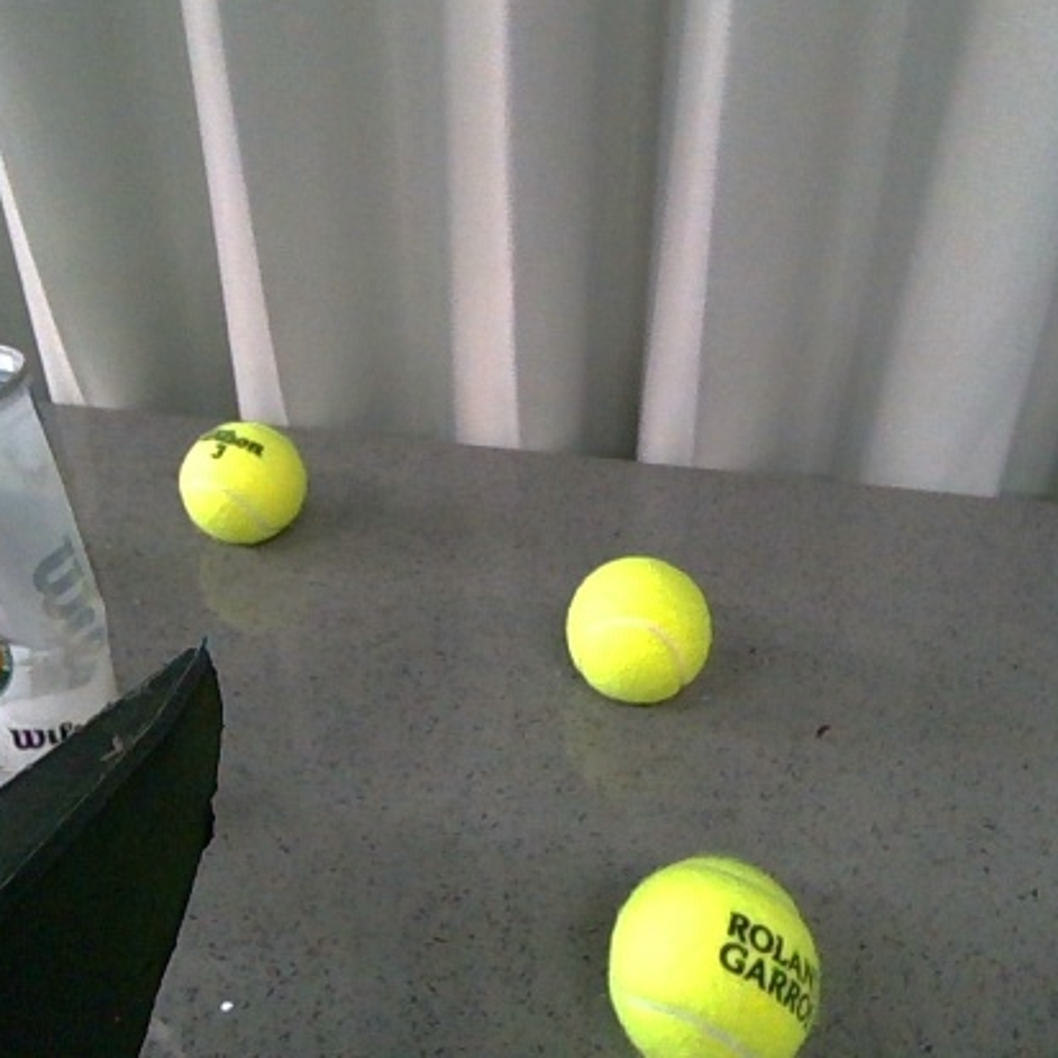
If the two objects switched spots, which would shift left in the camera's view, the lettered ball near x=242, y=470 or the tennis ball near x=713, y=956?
the tennis ball
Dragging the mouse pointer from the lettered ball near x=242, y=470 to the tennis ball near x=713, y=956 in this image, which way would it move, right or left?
right
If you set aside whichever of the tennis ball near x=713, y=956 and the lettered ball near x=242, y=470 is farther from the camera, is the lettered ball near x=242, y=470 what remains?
no
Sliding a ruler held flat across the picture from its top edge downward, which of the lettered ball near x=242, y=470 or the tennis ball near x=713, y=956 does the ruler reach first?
the lettered ball
